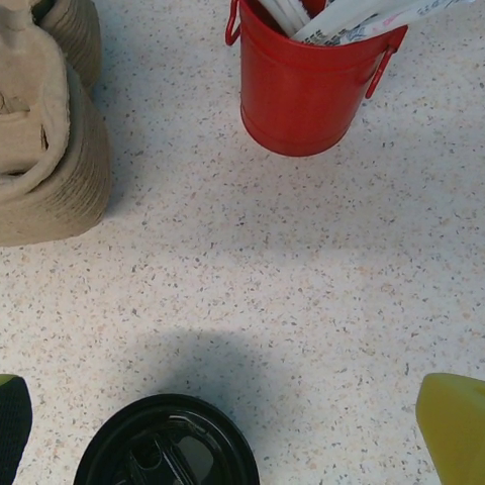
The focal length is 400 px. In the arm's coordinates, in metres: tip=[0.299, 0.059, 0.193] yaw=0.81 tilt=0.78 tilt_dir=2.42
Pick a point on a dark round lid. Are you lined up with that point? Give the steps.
Dark round lid: pixel (169, 439)
Going straight down, the gripper lands at: (231, 382)
Offset right in the image ≈ -0.034 m
Offset up in the image ≈ -0.028 m
Image right, in the arm's axes = (cos(yaw), sin(yaw)) = (cos(0.81), sin(0.81)) = (0.689, 0.724)
Image up, in the arm's axes = (-sin(yaw), cos(yaw)) = (-0.724, 0.689)
Move = offset right * image right + offset up * image up = -0.034 * (0.689, 0.724) + (-0.028) * (-0.724, 0.689) = (-0.003, -0.044) m
Target = tip + move = (0.299, 0.059) + (-0.003, -0.044) = (0.296, 0.015) m
Length of the move = sqrt((-0.003)^2 + (-0.044)^2) = 0.044 m
Lined up (within 0.02 m)? 0.044 >= 0.02, so no
